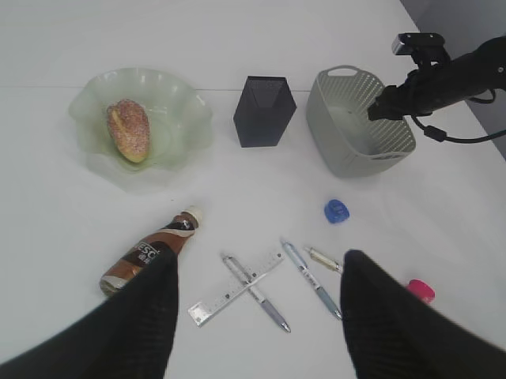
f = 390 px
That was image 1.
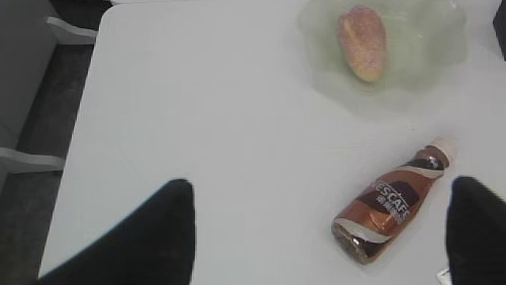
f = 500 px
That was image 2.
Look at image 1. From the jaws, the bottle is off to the left as seen in the photo.
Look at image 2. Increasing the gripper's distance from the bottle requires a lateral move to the left.
